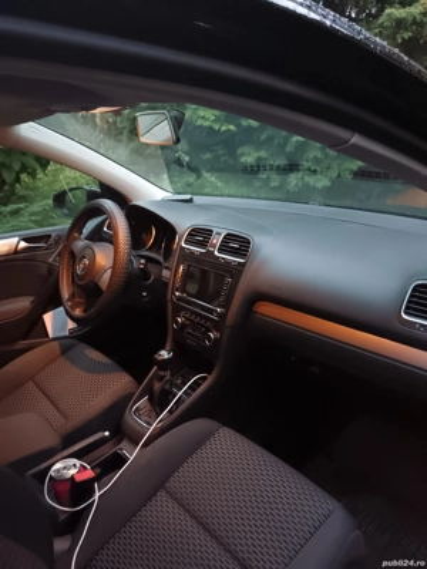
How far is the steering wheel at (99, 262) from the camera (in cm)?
130.8
